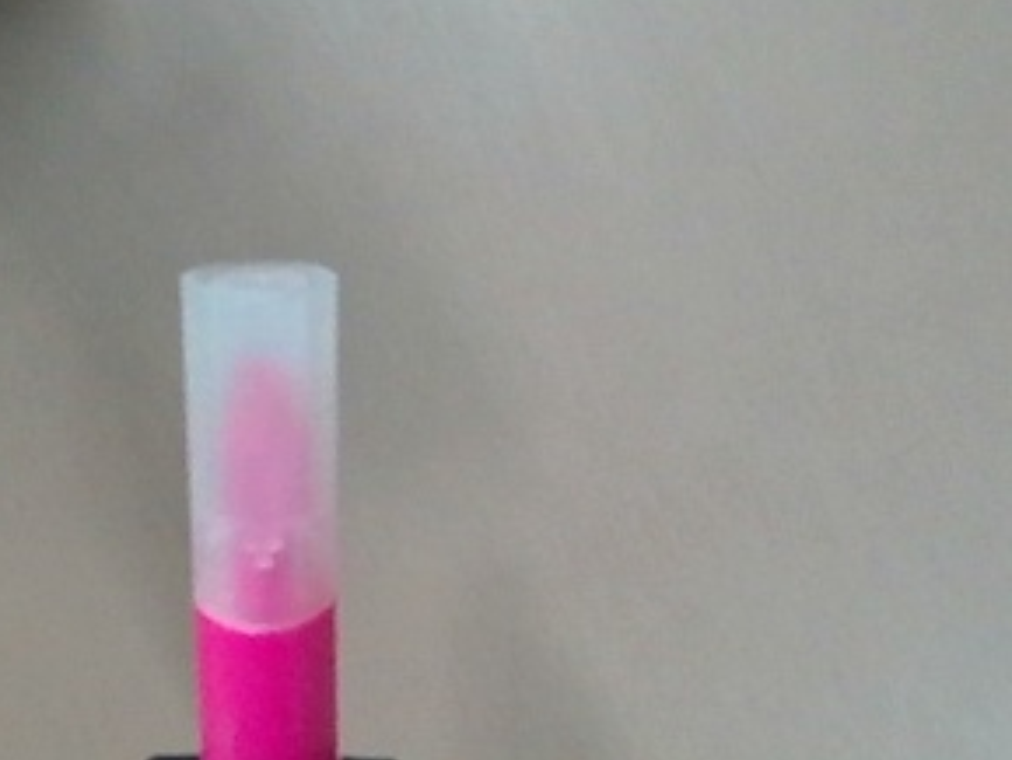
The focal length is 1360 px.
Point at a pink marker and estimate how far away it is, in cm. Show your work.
Position in the image: (257, 320)
Edges: (200, 739), (333, 738)
Apparent size = √((333 − 200)² + (739 − 738)²) = 133 px
Physical size ≈ 1.4 cm
Distance = focal length × physical size ÷ apparent size = 1360 × 1.4 ÷ 133 = 14.3 cm
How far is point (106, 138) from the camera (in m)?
0.30
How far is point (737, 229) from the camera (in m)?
0.28
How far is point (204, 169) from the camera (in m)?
0.30
